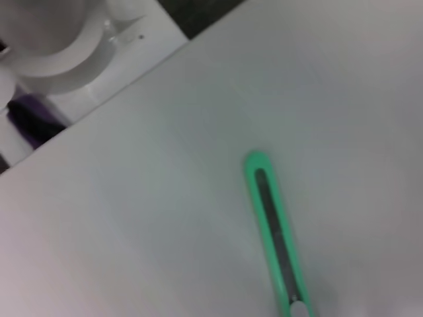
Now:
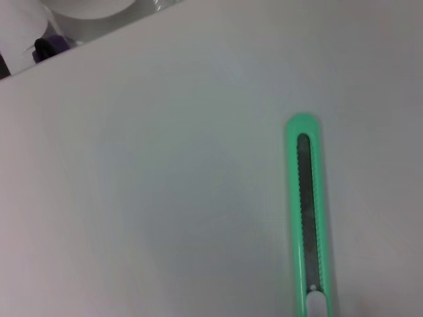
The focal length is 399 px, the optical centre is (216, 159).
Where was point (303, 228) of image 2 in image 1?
[275, 247]
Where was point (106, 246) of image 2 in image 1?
[113, 299]
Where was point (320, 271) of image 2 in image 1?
[296, 281]
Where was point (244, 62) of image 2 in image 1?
[198, 118]
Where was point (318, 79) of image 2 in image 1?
[263, 119]
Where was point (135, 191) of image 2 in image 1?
[128, 247]
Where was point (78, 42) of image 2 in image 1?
[48, 97]
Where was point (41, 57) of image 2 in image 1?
[16, 118]
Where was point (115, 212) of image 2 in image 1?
[115, 268]
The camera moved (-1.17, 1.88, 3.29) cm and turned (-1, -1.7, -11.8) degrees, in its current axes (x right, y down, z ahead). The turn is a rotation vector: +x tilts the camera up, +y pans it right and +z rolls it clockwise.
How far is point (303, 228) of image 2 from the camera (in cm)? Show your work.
Same point in image 1: (275, 247)
Lens distortion: small
Without the rotation = (275, 247) rotated by (1, 1.7, 11.8) degrees = (268, 252)
Disparity in x = 268 - 303 = -35 px
Pixels from centre = 268 - 216 = 52 px
Depth = (focal length × move right - pixels from centre × move ahead) / disparity = (399 × (-1.17) - 52 × 3.29) / (-35) = (-466.83 - 171.08) / (-35) = -637.91 / (-35) = 18.2 cm
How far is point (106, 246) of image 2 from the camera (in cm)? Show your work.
Same point in image 1: (113, 299)
Lens distortion: small
Without the rotation = (113, 299) rotated by (1, 1.7, 11.8) degrees = (101, 268)
Disparity in y = 268 - 246 = 22 px
Pixels from centre = 268 - 159 = 109 px
Depth = (focal length × move down - pixels from centre × move ahead) / disparity = (399 × 1.88 - 109 × 3.29) / 22 = (750.12 - 358.61) / 22 = 391.51 / 22 = 17.8 cm
